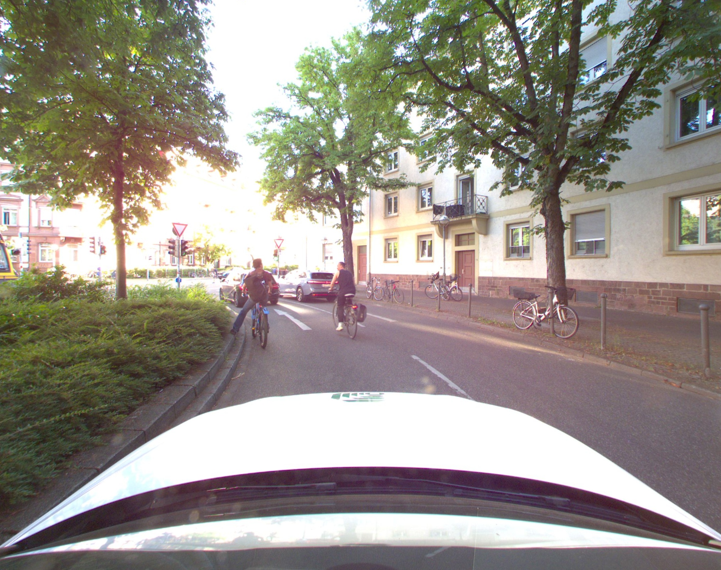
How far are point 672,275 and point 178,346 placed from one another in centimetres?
1245

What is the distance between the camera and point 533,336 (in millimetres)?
7278

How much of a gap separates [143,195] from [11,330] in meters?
6.55

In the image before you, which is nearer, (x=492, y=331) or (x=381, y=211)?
(x=492, y=331)

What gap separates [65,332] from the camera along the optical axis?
4219mm

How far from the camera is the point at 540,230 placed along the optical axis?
10.3 meters

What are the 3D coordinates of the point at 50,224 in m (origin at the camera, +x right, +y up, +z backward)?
(-32.84, 6.36, -33.40)

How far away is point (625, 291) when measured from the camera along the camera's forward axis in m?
10.6

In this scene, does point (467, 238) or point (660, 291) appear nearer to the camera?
point (660, 291)

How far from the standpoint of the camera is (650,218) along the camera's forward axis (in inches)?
390

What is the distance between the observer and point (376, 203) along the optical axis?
75.9ft

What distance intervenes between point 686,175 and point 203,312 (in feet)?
41.6

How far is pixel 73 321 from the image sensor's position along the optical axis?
496 cm

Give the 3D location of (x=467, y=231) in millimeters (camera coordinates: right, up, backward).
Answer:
(5572, 2775, -17055)

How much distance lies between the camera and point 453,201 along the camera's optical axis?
58.8 feet

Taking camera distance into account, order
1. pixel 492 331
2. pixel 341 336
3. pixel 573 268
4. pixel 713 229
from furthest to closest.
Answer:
pixel 573 268
pixel 713 229
pixel 492 331
pixel 341 336

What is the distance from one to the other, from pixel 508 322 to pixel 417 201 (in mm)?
12924

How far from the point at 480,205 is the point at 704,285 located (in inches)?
355

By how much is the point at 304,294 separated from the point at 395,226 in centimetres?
948

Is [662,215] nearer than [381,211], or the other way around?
[662,215]

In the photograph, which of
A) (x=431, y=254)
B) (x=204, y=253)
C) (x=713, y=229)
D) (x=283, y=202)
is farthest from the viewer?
(x=204, y=253)

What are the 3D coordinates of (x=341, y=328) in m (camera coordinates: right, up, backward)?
(-0.46, -0.97, -7.60)

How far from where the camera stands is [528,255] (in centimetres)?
1425
